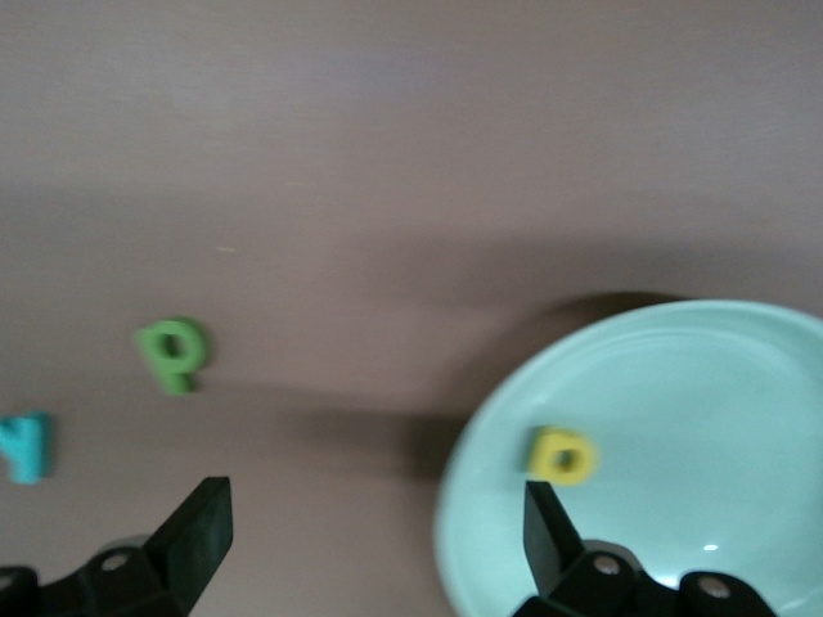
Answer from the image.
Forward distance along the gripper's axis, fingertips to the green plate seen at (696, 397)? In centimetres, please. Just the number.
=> 4.9
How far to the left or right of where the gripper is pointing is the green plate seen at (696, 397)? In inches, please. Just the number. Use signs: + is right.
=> 5.2
